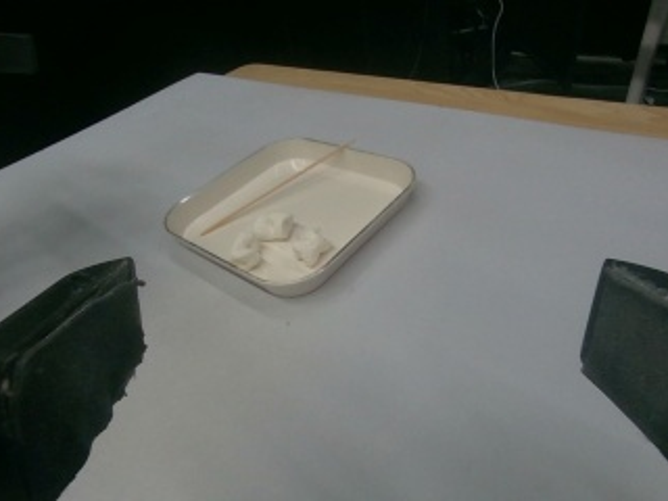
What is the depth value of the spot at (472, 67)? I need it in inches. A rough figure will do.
~70 in.
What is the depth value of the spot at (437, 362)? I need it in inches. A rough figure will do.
~9 in.
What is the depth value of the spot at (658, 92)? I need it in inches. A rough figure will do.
~63 in.
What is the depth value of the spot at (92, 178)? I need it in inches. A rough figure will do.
~18 in.
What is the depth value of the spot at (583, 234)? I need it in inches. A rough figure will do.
~11 in.
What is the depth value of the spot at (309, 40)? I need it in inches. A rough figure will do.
~51 in.
